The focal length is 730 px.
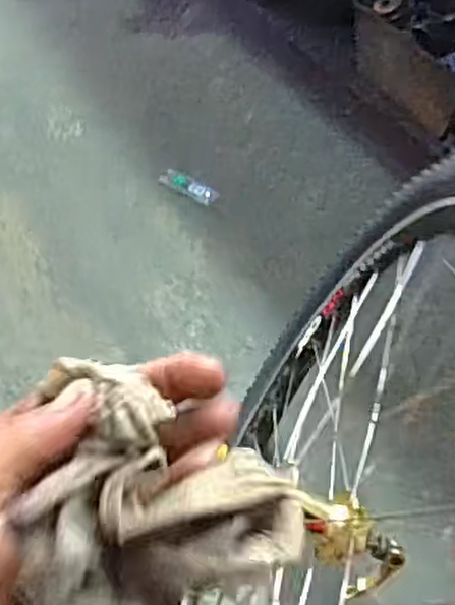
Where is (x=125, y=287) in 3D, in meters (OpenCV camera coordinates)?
(-0.155, -0.024, 1.098)

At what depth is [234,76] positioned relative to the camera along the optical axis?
4.630 feet

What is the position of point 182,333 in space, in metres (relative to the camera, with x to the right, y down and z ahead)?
(-0.066, 0.043, 1.070)

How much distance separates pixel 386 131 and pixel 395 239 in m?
0.615

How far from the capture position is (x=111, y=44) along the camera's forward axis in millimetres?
1440

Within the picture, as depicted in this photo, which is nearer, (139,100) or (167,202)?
(167,202)

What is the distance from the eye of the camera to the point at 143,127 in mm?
1326

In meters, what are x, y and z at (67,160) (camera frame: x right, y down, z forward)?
(-0.277, -0.247, 1.226)

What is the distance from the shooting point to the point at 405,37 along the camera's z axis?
3.767ft

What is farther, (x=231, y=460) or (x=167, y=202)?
(x=167, y=202)

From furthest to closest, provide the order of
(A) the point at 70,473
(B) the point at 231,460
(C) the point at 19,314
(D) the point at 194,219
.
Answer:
(D) the point at 194,219 > (C) the point at 19,314 > (B) the point at 231,460 > (A) the point at 70,473

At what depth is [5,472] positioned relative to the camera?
27.0cm

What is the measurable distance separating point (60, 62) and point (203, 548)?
50.40 inches

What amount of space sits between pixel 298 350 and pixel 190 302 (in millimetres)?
281

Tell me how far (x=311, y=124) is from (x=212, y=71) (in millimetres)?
243

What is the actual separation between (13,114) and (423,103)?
715mm

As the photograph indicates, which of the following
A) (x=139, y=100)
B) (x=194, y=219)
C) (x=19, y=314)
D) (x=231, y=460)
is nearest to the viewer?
(x=231, y=460)

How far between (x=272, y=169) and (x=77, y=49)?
0.491 meters

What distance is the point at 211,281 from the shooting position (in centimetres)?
112.2

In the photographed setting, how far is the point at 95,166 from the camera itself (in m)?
1.235

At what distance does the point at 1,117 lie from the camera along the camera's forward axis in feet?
4.164

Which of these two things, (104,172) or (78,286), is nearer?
(78,286)

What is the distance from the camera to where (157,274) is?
1.121 m
